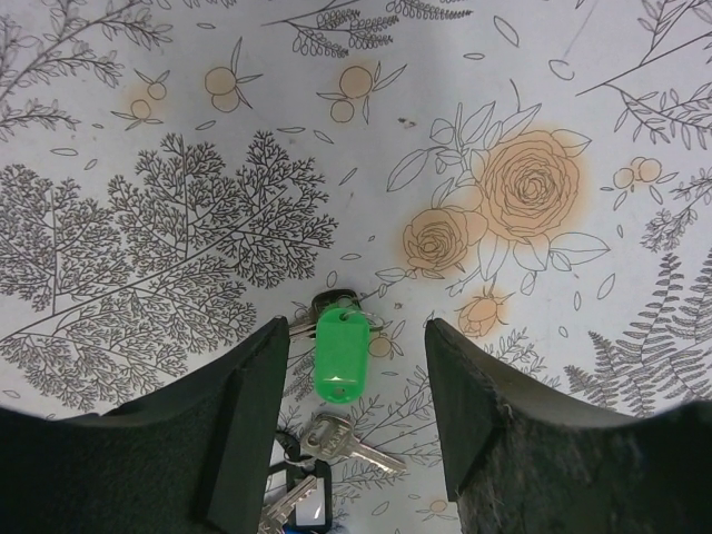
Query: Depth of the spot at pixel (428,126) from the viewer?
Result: Roughly 16.1 cm.
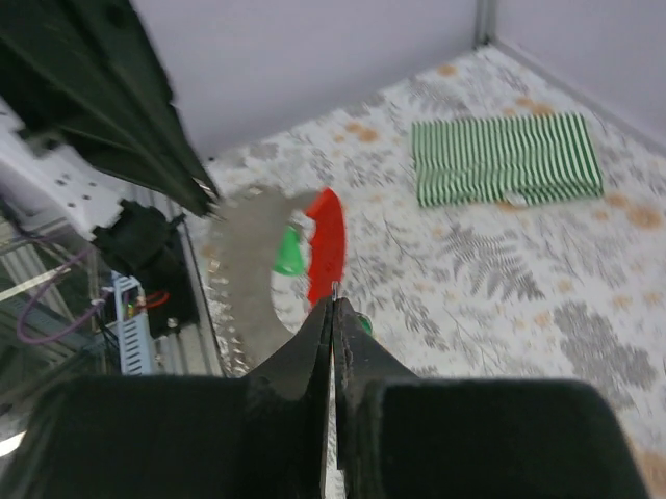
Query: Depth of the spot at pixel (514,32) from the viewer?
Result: Roughly 82.0 cm.
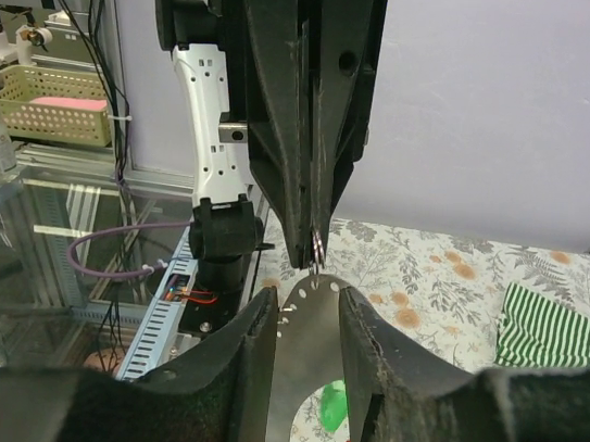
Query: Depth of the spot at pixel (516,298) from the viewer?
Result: Roughly 67.7 cm.
